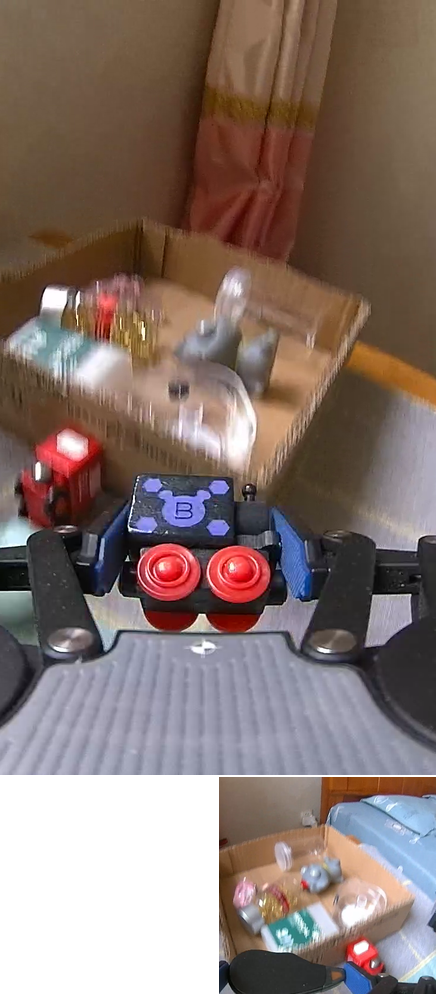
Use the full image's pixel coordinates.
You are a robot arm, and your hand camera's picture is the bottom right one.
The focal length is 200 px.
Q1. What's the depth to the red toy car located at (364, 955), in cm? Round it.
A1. around 22 centimeters

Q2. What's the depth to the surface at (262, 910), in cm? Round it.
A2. around 25 centimeters

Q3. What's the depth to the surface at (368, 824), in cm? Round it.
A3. around 92 centimeters

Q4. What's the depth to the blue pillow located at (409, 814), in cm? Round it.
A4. around 98 centimeters

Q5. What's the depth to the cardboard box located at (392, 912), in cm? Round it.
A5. around 25 centimeters

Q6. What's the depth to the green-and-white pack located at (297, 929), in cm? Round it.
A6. around 23 centimeters

